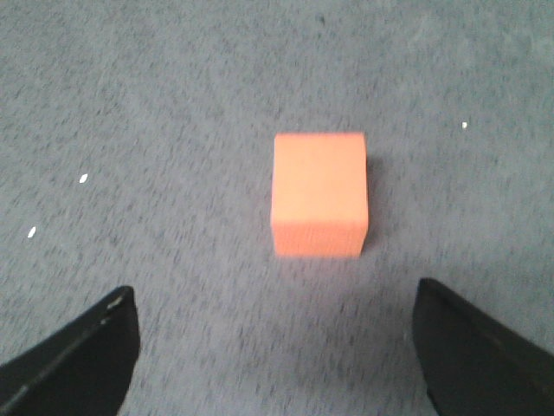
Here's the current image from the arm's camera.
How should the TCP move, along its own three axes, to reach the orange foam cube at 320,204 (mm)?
right by 25, down by 25, forward by 146
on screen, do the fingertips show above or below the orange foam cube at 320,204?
below
